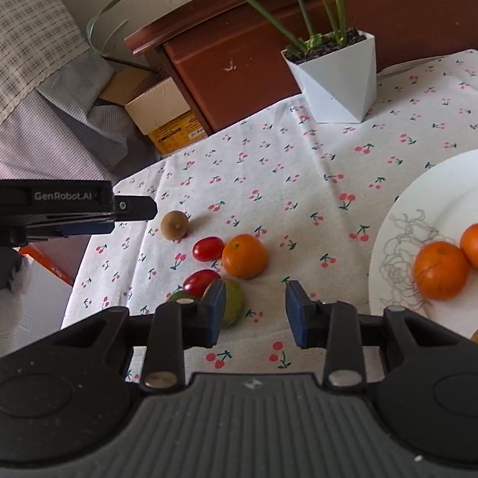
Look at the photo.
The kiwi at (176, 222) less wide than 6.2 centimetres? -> Yes.
